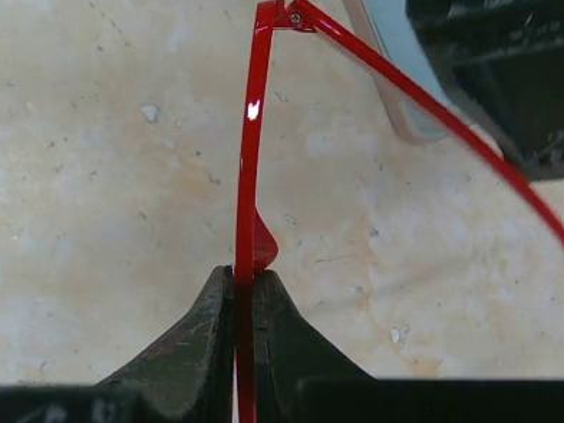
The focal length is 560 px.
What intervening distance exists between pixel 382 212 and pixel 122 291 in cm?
13.8

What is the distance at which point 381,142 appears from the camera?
0.30m

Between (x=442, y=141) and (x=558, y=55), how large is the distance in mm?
217

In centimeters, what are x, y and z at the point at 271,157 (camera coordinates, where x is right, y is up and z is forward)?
(-0.5, 2.7, 27.9)

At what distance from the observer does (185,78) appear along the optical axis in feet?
0.87

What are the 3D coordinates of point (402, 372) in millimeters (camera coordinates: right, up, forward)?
(64, -86, 304)

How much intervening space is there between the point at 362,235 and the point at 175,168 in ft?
0.34

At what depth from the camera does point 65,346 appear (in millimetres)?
246

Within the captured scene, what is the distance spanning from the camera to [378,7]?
0.975 feet

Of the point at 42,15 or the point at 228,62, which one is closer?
the point at 42,15

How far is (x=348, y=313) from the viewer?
0.962ft

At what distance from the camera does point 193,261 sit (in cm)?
26.6

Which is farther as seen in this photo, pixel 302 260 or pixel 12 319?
pixel 302 260

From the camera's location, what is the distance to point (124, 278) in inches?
10.04

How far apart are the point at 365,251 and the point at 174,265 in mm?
100

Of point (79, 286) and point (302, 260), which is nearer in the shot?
point (79, 286)

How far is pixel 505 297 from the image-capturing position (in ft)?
1.07

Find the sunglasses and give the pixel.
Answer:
(250,136)
